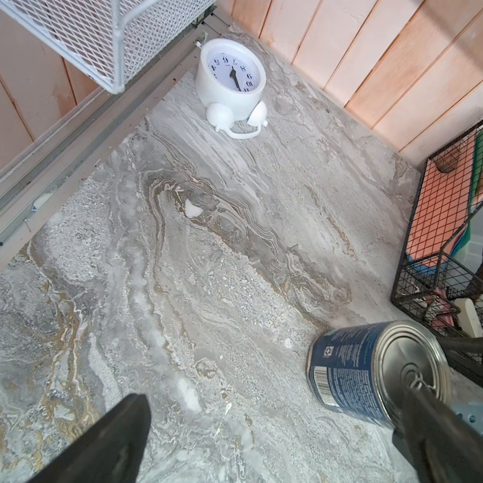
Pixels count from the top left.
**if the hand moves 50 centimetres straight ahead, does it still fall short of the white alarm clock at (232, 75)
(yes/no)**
no

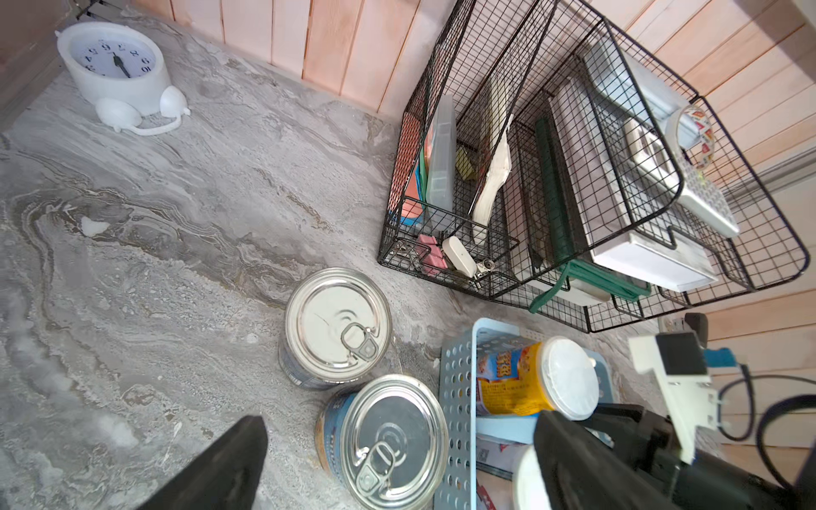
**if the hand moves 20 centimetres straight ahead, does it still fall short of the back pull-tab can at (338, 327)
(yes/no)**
no

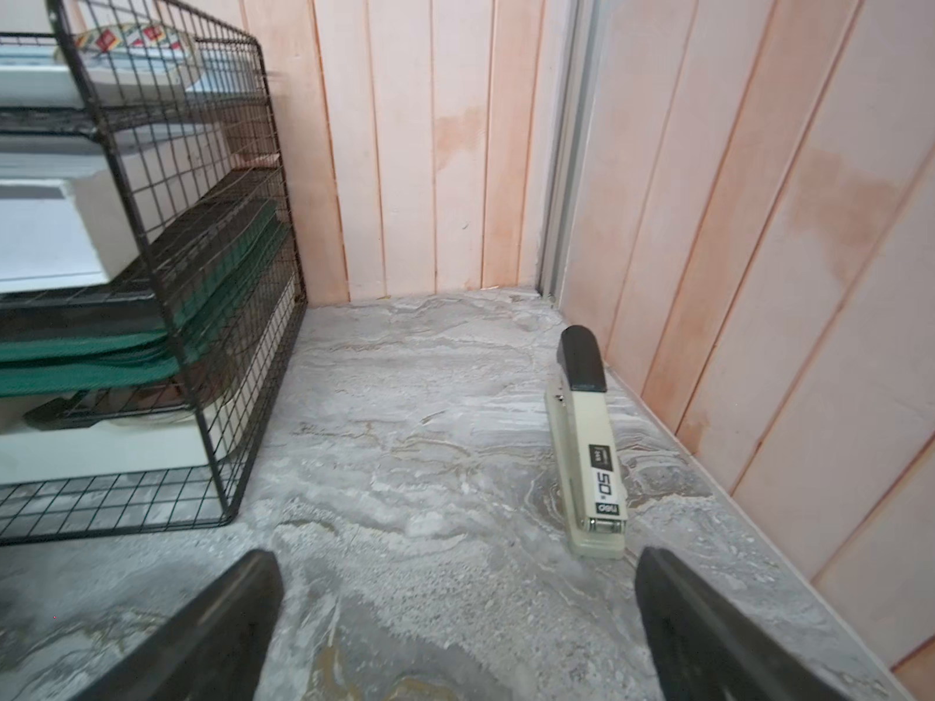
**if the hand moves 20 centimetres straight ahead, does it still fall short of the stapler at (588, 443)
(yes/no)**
no

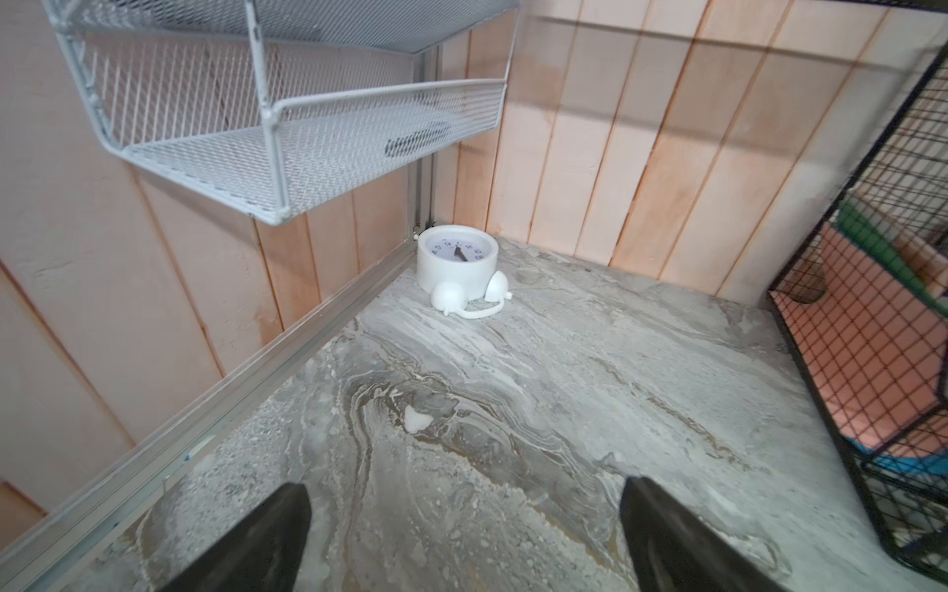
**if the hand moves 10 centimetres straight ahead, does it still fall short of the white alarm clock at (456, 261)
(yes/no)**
yes

